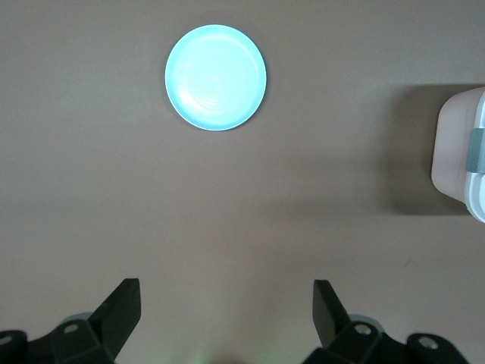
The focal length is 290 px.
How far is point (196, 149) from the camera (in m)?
0.58
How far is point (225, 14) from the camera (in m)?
0.53
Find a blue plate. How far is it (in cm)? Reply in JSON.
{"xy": [216, 70], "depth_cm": 54.7}
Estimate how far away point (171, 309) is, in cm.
65.3
